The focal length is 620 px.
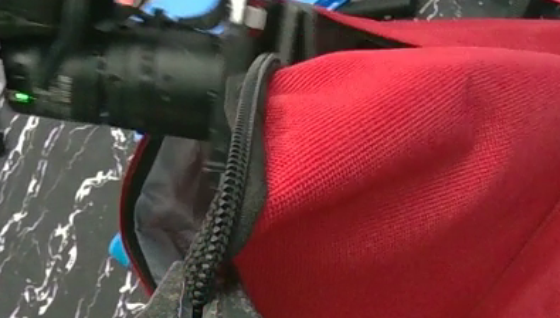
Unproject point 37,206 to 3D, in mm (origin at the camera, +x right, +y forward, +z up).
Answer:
(-272, 668, -53)

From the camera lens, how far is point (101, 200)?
61.9cm

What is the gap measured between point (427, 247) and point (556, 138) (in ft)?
0.20

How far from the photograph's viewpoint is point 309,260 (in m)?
0.16

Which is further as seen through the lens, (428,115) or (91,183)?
(91,183)

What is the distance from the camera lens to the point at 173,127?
314 mm

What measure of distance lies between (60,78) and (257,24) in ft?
0.32

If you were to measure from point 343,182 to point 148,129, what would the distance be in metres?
0.19

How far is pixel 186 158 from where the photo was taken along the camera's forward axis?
35.9 centimetres

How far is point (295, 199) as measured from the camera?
142 mm

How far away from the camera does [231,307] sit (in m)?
0.10

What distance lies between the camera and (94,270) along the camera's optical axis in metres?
0.59

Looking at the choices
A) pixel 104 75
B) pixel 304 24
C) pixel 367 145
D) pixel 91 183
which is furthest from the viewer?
pixel 91 183

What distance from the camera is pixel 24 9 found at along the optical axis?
0.26m

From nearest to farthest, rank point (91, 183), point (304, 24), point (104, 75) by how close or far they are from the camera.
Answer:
point (304, 24)
point (104, 75)
point (91, 183)

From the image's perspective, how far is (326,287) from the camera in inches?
6.75

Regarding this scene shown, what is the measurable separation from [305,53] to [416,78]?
11.0 centimetres

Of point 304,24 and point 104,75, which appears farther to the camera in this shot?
point 104,75

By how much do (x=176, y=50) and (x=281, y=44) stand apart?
6.0cm

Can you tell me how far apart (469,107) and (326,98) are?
45mm

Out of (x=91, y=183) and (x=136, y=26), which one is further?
(x=91, y=183)

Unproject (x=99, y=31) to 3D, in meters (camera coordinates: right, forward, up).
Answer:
(-0.085, 0.289, 0.060)

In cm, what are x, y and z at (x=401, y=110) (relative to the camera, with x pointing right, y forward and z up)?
(3.0, 15.7, 1.2)
